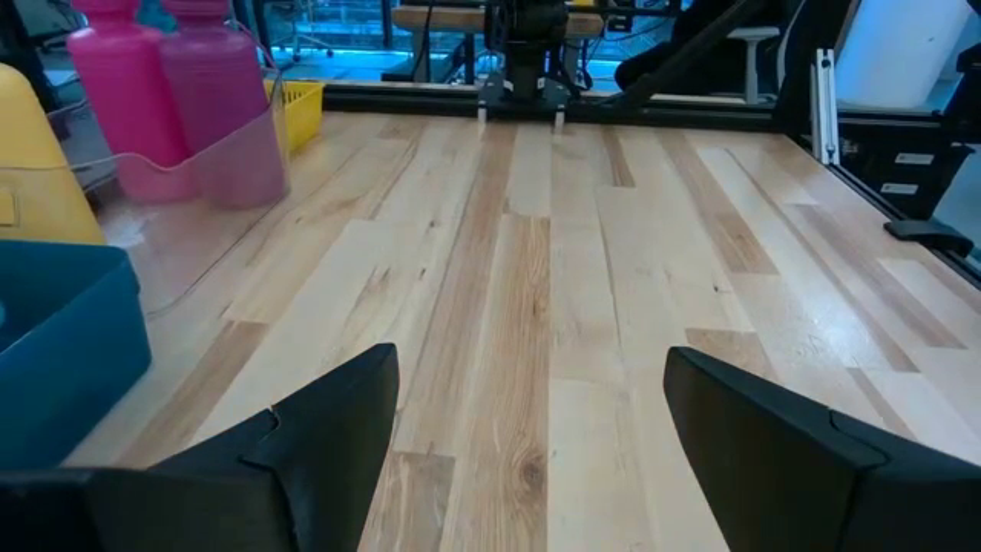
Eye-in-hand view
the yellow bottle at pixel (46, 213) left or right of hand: Left.
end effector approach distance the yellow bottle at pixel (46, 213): 202 mm.
